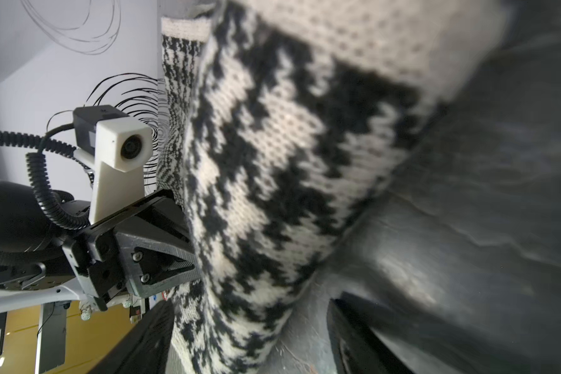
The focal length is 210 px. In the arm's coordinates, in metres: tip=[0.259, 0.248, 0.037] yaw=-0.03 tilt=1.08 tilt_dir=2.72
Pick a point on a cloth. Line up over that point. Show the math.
Cloth: pixel (315, 92)
Going straight down, the gripper lands at: (253, 310)
Offset right in the image: about 0.039 m
Offset up in the image: about 0.076 m
Image right, in the arm's axes = (cos(yaw), sin(yaw)) = (cos(-0.03), sin(-0.03)) = (1.000, -0.030)
Image up, in the arm's axes = (-sin(yaw), cos(yaw)) = (0.030, 1.000)
Move = offset right * image right + offset up * image up = 0.039 * (1.000, -0.030) + 0.076 * (0.030, 1.000) = (0.041, 0.075) m
Target = tip + move = (0.259, 0.248) + (0.041, 0.075) = (0.300, 0.323) m
Length of the move = sqrt(0.041^2 + 0.075^2) = 0.085 m
Already lined up (within 0.02 m)? 0.085 >= 0.02, so no
